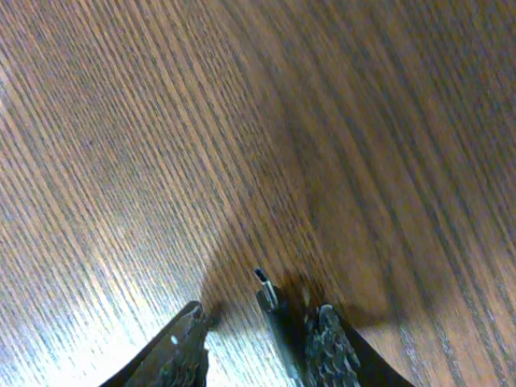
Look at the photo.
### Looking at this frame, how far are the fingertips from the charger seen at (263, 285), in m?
0.012 m

